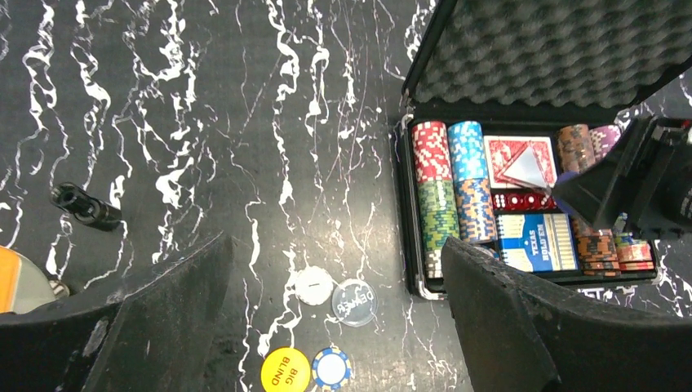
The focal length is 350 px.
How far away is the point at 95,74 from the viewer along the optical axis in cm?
39.7

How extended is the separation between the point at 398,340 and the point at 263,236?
7.26 inches

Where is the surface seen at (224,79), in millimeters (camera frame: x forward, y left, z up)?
(419, 137, 143)

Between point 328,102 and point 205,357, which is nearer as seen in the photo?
point 205,357

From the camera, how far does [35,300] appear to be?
0.904 feet

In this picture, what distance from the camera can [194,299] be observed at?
11.2 centimetres

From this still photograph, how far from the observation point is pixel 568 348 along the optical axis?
67mm

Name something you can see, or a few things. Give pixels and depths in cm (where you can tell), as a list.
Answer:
- blue card box (534,242): 39.7 cm
- clear button (355,300)

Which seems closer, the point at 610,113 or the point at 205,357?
the point at 205,357

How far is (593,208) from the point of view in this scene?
321mm

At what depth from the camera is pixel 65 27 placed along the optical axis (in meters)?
0.405

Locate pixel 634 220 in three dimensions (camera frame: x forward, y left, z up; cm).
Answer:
(28.0, -23.7, -1.7)

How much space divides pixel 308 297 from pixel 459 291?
262mm

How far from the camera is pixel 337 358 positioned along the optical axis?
36.3 centimetres

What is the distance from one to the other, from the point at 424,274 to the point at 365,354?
104 mm

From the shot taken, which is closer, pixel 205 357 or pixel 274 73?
pixel 205 357

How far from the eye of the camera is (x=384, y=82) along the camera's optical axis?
1.478ft

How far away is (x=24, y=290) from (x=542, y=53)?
50.1 cm
